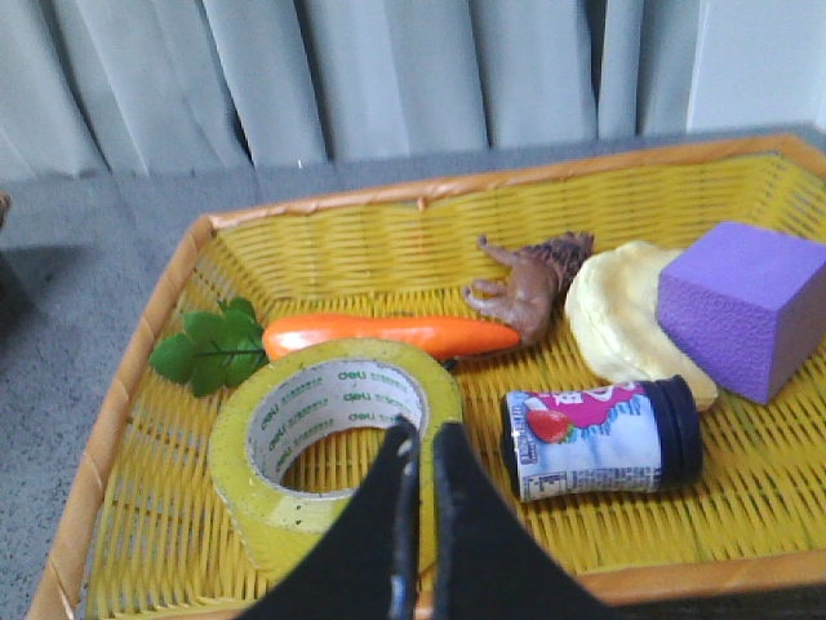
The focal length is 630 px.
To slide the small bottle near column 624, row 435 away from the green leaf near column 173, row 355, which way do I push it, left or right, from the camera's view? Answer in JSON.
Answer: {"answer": "right"}
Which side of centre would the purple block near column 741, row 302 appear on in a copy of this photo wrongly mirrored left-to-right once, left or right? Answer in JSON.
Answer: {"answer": "left"}
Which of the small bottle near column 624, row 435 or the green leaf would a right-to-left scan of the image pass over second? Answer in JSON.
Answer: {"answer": "the green leaf"}
